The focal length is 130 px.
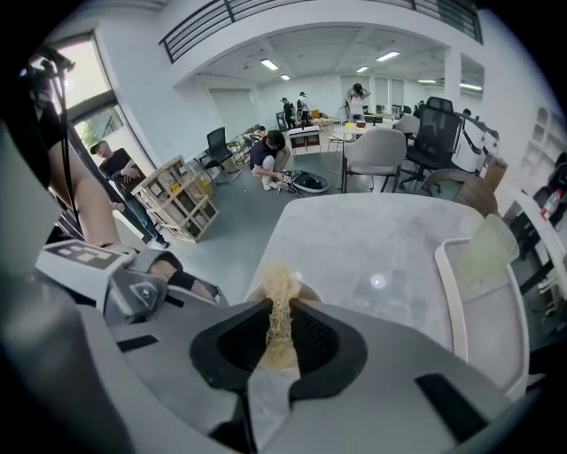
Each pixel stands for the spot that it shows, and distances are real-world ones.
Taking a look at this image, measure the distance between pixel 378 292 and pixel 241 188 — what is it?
7.312 feet

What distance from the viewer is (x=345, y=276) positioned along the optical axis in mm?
200

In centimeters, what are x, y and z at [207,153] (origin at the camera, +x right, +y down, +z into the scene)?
(-147.5, -153.8, 220.3)

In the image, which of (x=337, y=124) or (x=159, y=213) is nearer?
(x=159, y=213)

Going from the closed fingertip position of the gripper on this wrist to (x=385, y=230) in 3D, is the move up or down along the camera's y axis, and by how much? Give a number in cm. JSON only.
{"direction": "up", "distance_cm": 5.6}

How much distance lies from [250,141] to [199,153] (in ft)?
4.848

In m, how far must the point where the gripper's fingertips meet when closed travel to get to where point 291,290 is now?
0.016

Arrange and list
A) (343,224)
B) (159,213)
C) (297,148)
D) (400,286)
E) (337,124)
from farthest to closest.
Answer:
(337,124) → (297,148) → (159,213) → (343,224) → (400,286)

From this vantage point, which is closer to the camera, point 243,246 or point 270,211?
point 243,246

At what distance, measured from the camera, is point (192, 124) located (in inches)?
82.48

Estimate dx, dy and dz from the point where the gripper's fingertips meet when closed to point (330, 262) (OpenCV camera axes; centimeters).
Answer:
(8.9, -0.2, 11.6)

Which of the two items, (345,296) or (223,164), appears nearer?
(345,296)

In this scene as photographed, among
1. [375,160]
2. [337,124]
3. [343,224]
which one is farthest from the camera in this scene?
[337,124]

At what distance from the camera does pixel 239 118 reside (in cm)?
342.2

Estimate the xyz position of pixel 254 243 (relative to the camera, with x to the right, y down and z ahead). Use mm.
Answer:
(-273, 105, 1264)

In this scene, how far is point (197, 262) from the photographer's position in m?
1.274

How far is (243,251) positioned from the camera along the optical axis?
4.045ft

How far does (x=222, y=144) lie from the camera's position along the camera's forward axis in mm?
2008

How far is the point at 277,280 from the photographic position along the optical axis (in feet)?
0.357

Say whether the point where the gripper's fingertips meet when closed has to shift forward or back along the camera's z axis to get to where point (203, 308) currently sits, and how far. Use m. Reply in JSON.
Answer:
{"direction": "back", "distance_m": 0.019}

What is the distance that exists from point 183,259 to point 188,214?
0.531 metres

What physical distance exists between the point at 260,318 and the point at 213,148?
2548 millimetres

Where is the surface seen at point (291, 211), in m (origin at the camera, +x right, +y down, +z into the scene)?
(0.022, -0.052, 0.330)

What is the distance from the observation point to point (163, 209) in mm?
1101

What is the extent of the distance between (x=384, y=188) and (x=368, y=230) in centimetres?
141.8

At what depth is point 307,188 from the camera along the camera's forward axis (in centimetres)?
144.2

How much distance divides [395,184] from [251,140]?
3.446 metres
